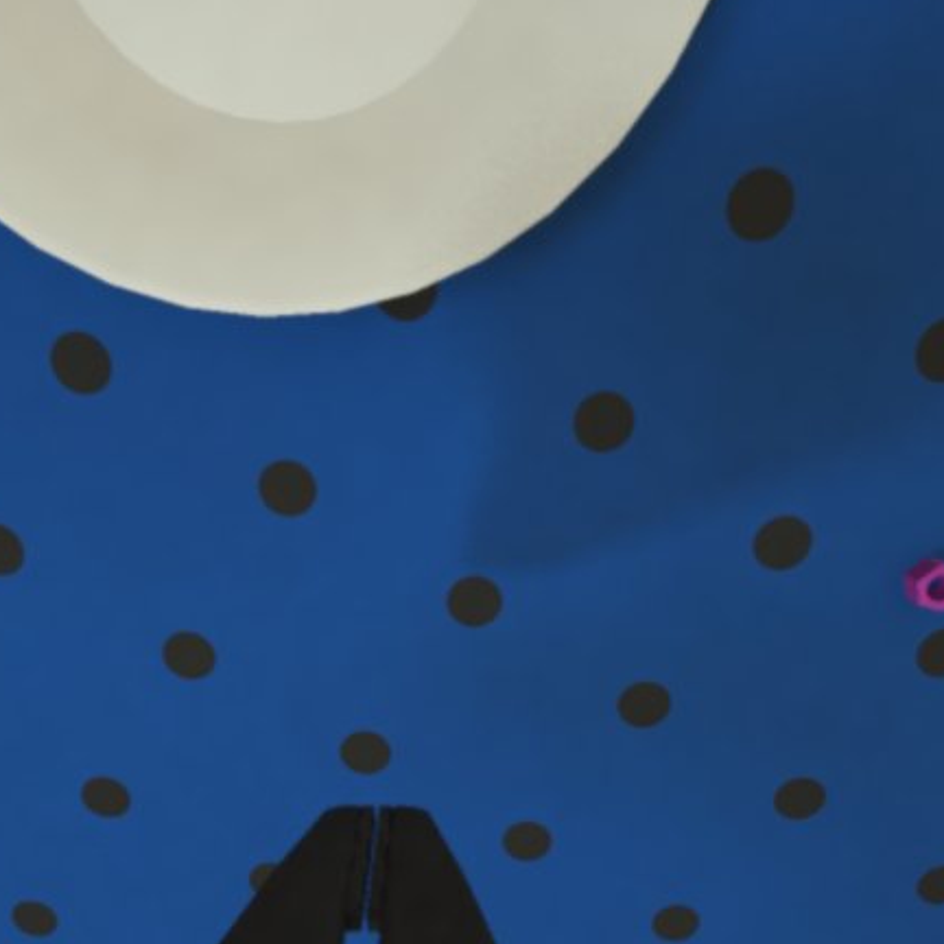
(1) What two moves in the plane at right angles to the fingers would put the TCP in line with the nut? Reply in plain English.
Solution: Jog 12.0 cm to the right and 1.7 cm up.
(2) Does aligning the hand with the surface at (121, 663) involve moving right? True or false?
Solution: False.
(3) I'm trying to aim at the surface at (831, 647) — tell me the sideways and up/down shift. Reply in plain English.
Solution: Roughly 10.0 cm to the right and 0.2 cm up.
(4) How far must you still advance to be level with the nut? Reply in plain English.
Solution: It's 5.0 cm.
